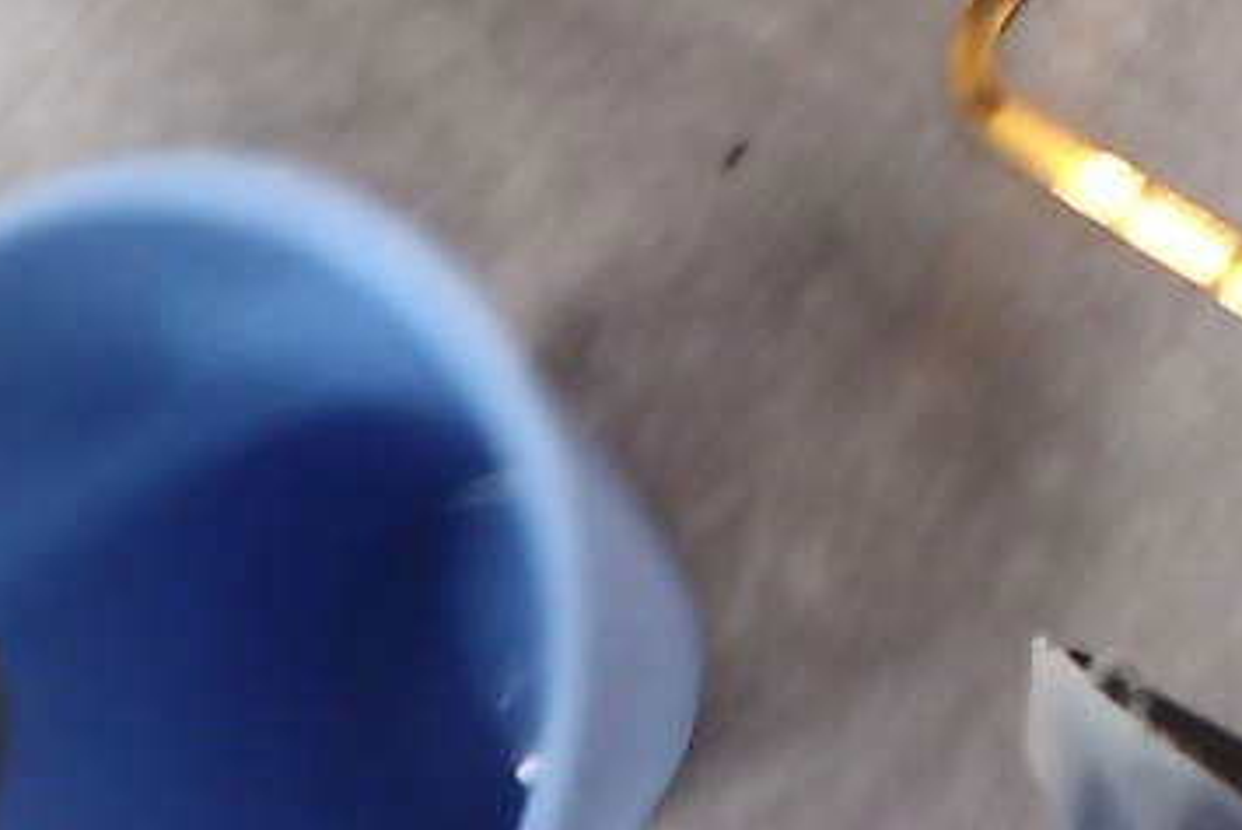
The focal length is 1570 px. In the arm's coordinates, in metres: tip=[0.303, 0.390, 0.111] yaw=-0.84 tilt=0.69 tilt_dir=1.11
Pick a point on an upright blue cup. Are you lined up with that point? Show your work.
Upright blue cup: pixel (159, 667)
Spot straight below the gripper: (610, 700)
Offset right in the image ≈ -0.061 m
Offset up in the image ≈ 0.005 m
Image right, in the arm's axes = (cos(yaw), sin(yaw)) = (cos(-0.84), sin(-0.84)) = (0.667, -0.745)
Image up, in the arm's axes = (-sin(yaw), cos(yaw)) = (0.745, 0.667)
Move = offset right × image right + offset up × image up = -0.061 × (0.667, -0.745) + 0.005 × (0.745, 0.667) = (-0.037, 0.049) m
New position = tip + move = (0.303, 0.390) + (-0.037, 0.049) = (0.266, 0.439) m
Distance to move = √((-0.037)² + 0.049²) = 0.061 m
Lined up (within 0.02 m)? 0.061 ≥ 0.02, so no
